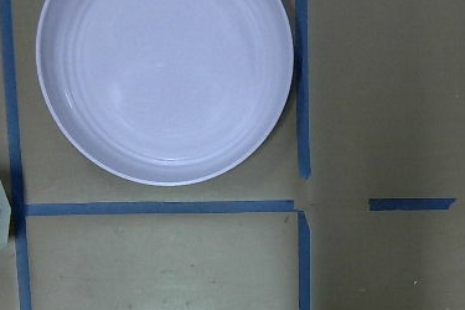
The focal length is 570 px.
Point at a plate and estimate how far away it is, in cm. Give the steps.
Position in the image: (164, 44)
Opposite edges: (37, 62), (292, 62)
Span in pixels = 292 - 37 = 255 px
Physical span ≈ 19.9 cm
Depth = focal length · physical span / span in pixels = 570 · 19.9 / 255 = 44.5 cm
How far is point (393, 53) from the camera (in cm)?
47.5
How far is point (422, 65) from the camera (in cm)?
47.8
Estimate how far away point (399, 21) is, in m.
0.47
